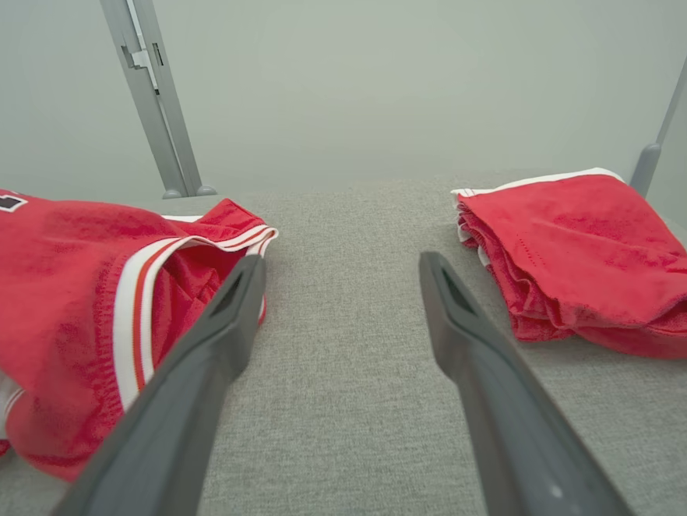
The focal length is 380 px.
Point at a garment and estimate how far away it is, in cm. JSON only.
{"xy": [25, 298], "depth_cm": 15.8}
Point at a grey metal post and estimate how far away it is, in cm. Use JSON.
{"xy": [107, 2], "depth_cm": 58.7}
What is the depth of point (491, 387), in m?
0.069
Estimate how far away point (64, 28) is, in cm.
59.9
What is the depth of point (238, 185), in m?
0.763
